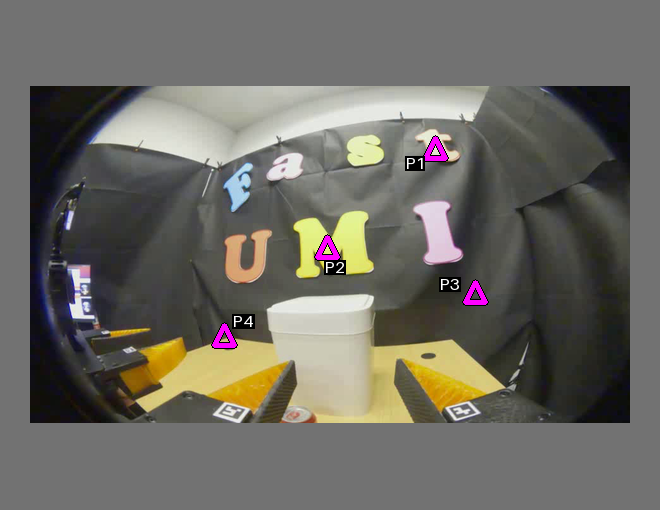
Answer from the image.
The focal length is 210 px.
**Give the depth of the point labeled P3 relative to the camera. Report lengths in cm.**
Estimated at 65.7 centimeters.

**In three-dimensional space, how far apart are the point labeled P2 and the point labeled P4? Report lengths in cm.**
My estimate is 84.7 centimeters.

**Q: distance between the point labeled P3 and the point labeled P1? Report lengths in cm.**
Around 79.0 centimeters.

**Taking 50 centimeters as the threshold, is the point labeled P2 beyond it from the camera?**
Yes.

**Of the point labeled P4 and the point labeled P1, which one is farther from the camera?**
the point labeled P4

